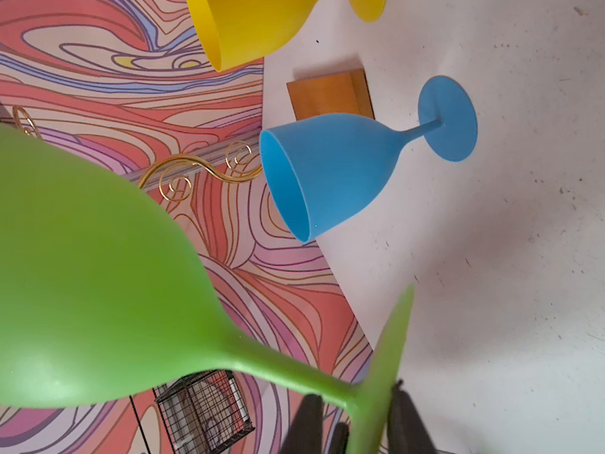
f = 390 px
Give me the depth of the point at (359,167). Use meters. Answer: 0.273 m
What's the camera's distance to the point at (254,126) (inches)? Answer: 38.2 in
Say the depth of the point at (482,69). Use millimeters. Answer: 280 mm
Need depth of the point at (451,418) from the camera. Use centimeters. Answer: 58.0 cm
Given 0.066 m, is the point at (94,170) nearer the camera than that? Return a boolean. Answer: false
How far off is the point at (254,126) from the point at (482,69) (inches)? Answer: 29.3 in
